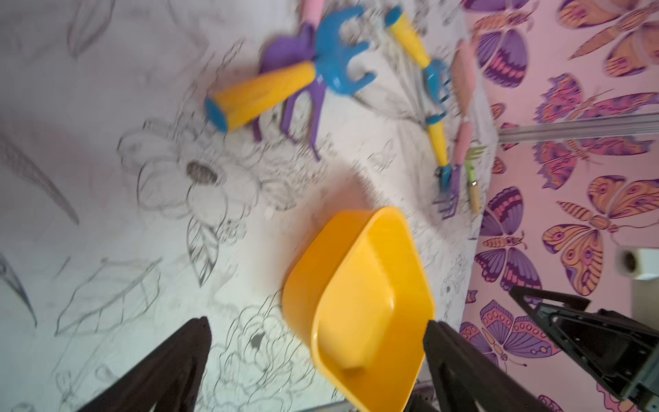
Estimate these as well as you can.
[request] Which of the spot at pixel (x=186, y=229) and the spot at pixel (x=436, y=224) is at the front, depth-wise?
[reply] The spot at pixel (x=186, y=229)
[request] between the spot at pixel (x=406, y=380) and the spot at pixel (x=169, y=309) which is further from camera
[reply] The spot at pixel (x=406, y=380)
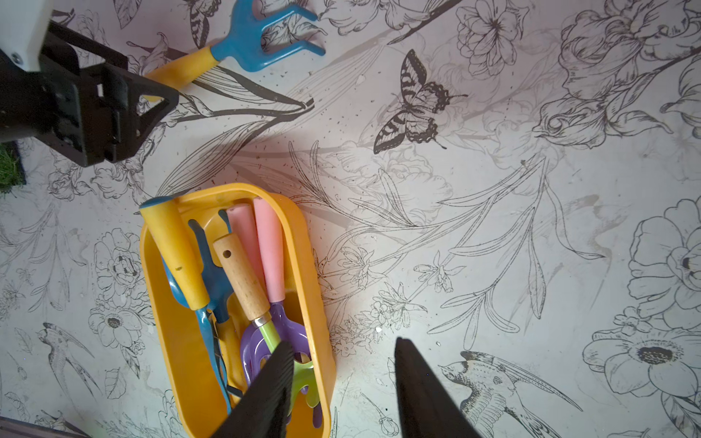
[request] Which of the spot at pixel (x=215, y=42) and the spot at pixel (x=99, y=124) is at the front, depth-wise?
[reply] The spot at pixel (x=99, y=124)
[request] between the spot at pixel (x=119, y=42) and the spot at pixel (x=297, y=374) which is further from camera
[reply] The spot at pixel (x=119, y=42)
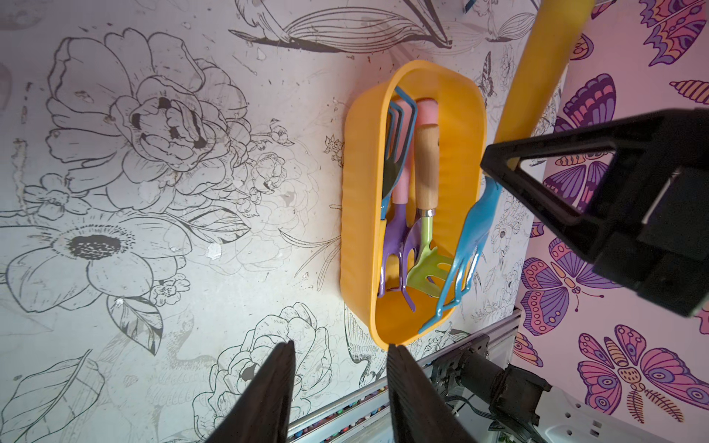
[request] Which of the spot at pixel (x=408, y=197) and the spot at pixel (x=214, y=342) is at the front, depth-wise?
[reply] The spot at pixel (x=214, y=342)
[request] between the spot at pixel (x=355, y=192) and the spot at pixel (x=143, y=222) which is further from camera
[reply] The spot at pixel (x=355, y=192)
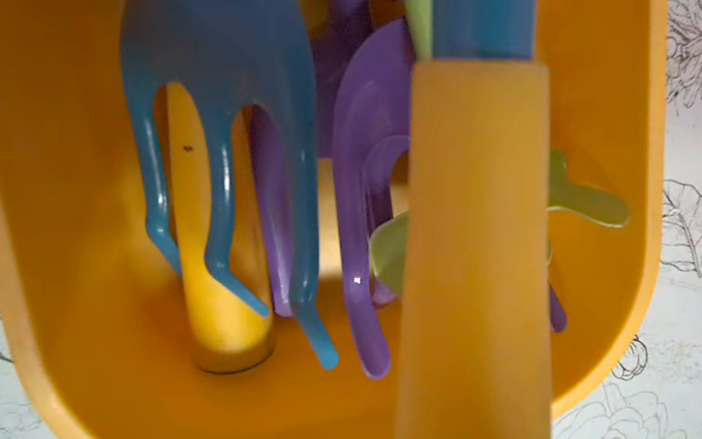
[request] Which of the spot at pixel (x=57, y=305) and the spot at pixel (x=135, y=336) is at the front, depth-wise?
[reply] The spot at pixel (x=57, y=305)
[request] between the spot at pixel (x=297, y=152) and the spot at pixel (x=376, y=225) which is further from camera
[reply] The spot at pixel (x=376, y=225)
